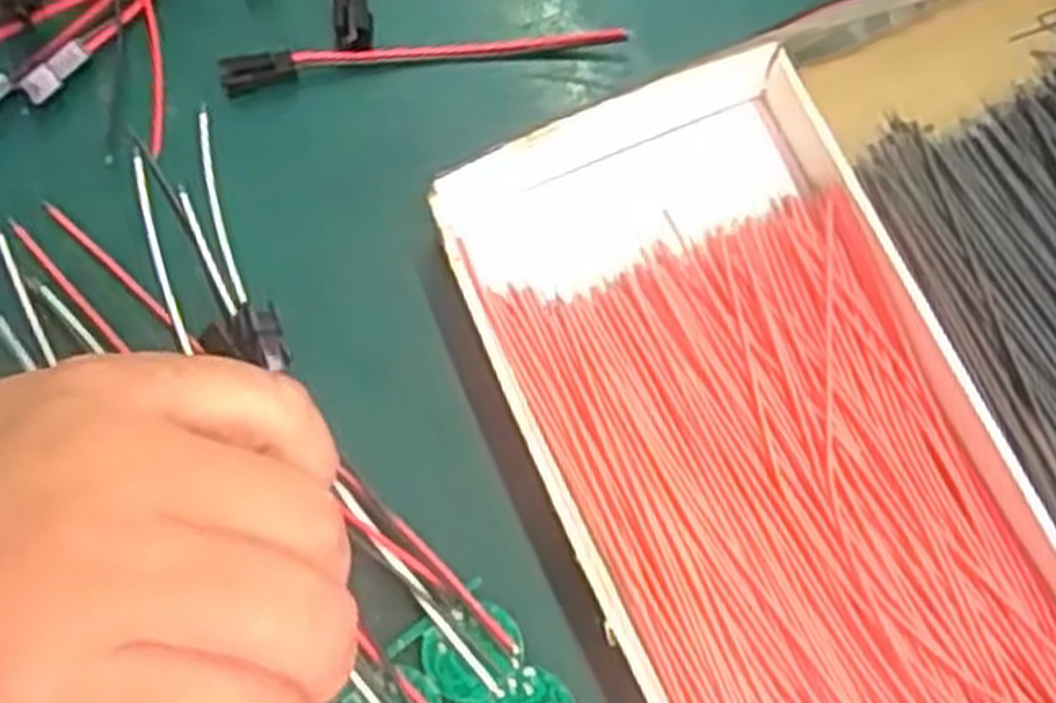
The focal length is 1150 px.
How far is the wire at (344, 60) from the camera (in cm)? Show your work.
Opposite edges: (220, 78), (625, 32)
True size ≈ 10.4 cm
Size in pixels = sqrt((625 - 220)^2 + (78 - 32)^2) = 408 px
Depth = focal length * true size / size in pixels = 1150 * 10.4 / 408 = 29.3 cm
